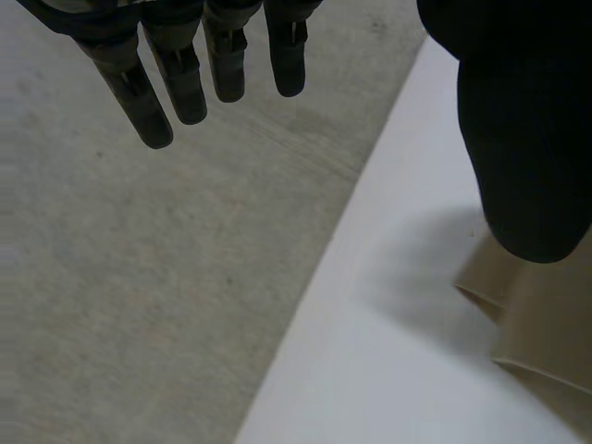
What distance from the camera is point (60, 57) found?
0.443 meters

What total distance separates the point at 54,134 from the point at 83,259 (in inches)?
6.19

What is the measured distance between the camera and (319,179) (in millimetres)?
506

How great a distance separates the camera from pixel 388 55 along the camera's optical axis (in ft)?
1.736

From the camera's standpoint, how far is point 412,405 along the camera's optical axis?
26.2 cm

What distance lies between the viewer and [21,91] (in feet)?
1.424

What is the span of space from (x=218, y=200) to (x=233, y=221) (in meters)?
0.034

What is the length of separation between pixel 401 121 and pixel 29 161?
0.468 metres

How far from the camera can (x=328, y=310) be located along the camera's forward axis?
1.359 feet

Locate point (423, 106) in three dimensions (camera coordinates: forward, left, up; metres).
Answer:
(0.446, -0.156, 0.146)

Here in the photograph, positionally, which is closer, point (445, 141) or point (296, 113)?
point (445, 141)

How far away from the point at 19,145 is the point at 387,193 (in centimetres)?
44.3

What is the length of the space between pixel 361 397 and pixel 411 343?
6.5 centimetres

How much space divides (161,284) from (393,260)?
0.291 m

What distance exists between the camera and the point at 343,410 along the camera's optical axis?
31.6 centimetres

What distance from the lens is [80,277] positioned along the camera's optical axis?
0.444 m

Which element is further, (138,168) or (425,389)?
(138,168)

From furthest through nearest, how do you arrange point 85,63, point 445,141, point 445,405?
1. point 85,63
2. point 445,141
3. point 445,405

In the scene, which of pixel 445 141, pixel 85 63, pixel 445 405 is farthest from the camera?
pixel 85 63

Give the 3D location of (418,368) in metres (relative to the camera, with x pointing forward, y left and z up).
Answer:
(0.272, -0.092, -0.108)

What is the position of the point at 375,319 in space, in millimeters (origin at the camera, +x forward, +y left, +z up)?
(337, -73, -88)

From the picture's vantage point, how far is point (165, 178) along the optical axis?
0.465 m

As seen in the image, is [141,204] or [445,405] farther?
[141,204]
